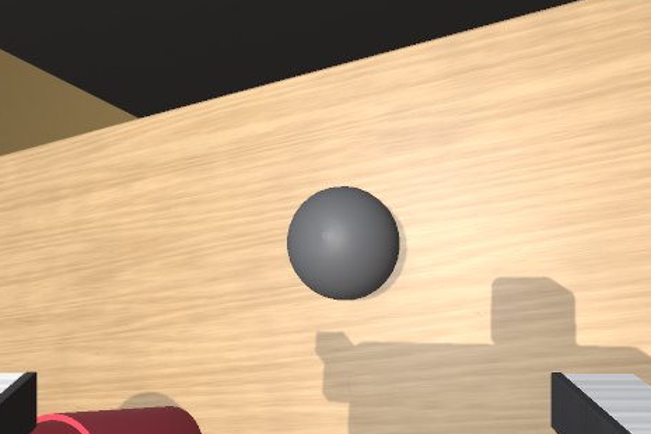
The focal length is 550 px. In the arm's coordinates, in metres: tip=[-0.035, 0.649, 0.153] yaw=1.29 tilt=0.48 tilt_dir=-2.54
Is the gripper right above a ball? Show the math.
Ball: at (343, 242)
Where the gripper would land: (450, 340)
Offset right in the picture ≈ -0.045 m
Offset up in the picture ≈ 0.052 m
Picture right, in the arm's axes = (cos(yaw), sin(yaw)) = (cos(1.29), sin(1.29)) = (0.277, 0.961)
Picture up, in the arm's axes = (-sin(yaw), cos(yaw)) = (-0.961, 0.277)
Move = offset right × picture right + offset up × picture up = -0.045 × (0.277, 0.961) + 0.052 × (-0.961, 0.277) = (-0.062, -0.029) m
New position = tip + move = (-0.035, 0.649) + (-0.062, -0.029) = (-0.097, 0.620) m
Length of the move = √((-0.062)² + (-0.029)²) = 0.068 m
Lined up (within 0.02 m)? 0.068 ≥ 0.02, so no
